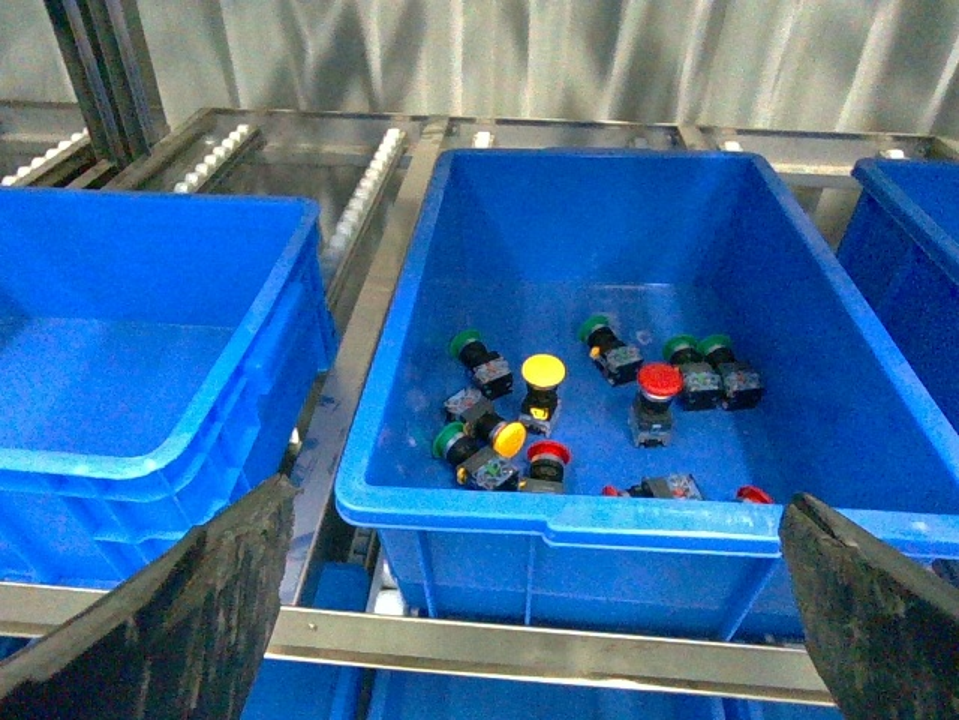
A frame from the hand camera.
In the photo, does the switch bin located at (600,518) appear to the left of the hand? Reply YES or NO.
NO.

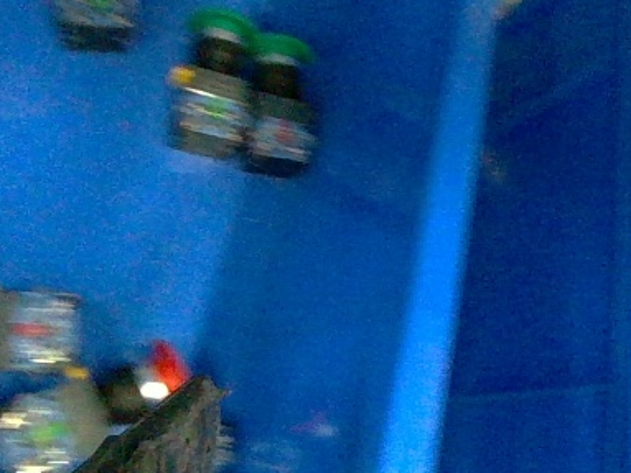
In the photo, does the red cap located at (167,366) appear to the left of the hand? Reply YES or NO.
YES.

